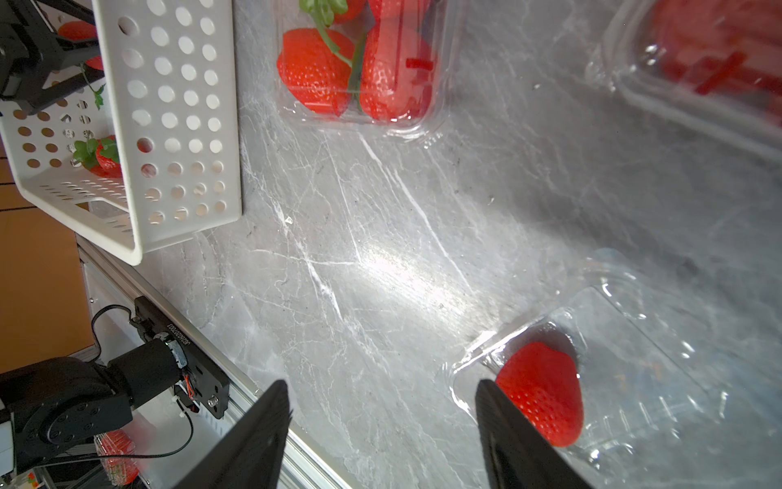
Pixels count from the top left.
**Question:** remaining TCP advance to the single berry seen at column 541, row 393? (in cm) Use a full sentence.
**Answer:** The single berry seen at column 541, row 393 lies ahead of the gripper tips, along the gripper axis, by 2 cm.

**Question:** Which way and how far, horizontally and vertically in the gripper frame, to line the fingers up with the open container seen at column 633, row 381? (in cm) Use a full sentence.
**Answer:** The in-plane displacement from the gripper axis to the open container seen at column 633, row 381 amounts to 12 cm right and 3 cm down.

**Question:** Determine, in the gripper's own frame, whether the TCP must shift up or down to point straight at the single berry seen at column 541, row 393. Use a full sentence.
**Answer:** To aim directly at the single berry seen at column 541, row 393, the end effector must shift, in its own frame, down.

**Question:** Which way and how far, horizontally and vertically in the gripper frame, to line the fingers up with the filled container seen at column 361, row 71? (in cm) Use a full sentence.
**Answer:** The alignment correction needed for the filled container seen at column 361, row 71 in the gripper's frame is 1 cm left and 10 cm up.

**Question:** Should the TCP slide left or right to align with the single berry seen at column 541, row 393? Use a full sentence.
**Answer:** The lateral correction needed for the single berry seen at column 541, row 393 is to the right.

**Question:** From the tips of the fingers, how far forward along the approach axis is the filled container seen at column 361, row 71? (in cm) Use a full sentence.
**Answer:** For the fingertips to be even with the filled container seen at column 361, row 71, the arm must advance 8 cm.

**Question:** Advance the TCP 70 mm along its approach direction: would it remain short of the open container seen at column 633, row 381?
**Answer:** No

